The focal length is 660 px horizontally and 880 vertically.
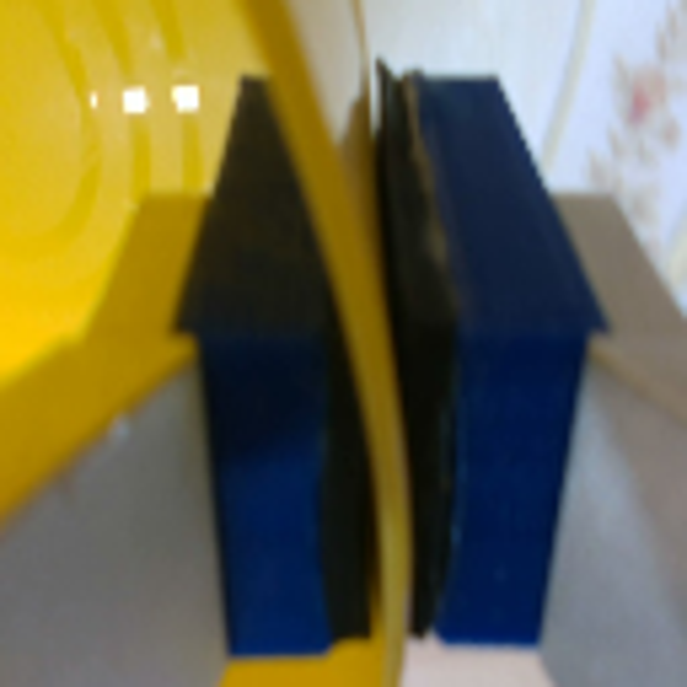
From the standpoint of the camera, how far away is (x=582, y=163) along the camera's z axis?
0.210 m

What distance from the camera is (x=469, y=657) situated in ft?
0.860

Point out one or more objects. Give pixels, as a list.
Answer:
- thin yellow bowl wall (346,297)

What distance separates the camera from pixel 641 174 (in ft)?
0.688
